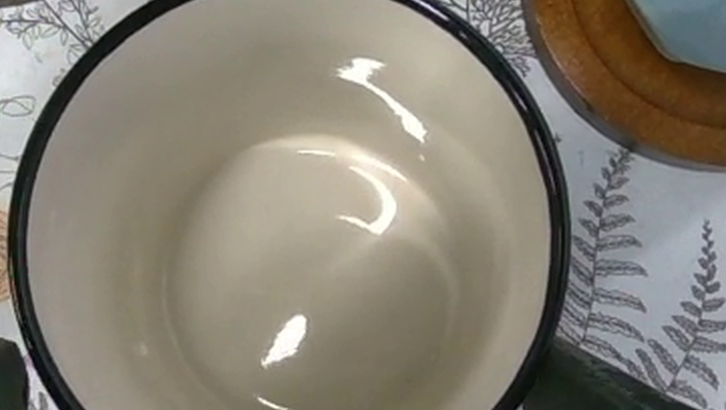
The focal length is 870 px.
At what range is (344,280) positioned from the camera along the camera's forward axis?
6.29 inches

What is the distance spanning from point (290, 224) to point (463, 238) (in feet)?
0.103

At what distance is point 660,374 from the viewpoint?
0.796ft

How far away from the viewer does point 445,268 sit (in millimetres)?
159

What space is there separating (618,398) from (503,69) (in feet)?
0.183

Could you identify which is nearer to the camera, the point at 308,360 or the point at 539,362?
the point at 539,362

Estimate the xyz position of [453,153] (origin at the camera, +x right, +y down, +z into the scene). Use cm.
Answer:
(1.5, -0.9, 15.3)

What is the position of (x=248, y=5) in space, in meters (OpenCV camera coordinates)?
(-0.019, -0.033, 0.144)

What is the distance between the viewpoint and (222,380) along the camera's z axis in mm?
160

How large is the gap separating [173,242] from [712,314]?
0.512ft

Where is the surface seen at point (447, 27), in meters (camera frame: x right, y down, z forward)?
(0.013, -0.028, 0.143)

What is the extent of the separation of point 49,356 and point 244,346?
0.039m

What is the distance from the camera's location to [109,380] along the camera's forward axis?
0.458 ft

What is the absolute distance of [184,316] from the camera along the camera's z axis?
160 mm

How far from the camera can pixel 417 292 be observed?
6.28 inches

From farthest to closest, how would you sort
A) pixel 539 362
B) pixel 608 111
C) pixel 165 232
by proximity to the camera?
pixel 608 111 → pixel 165 232 → pixel 539 362

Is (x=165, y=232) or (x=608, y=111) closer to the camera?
(x=165, y=232)

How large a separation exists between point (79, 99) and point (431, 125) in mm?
60

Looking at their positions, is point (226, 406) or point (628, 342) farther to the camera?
point (628, 342)

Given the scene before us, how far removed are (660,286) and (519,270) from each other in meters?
0.114

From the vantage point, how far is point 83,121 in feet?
0.461

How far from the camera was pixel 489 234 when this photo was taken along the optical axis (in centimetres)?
15.2

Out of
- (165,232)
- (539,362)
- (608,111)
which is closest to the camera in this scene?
(539,362)
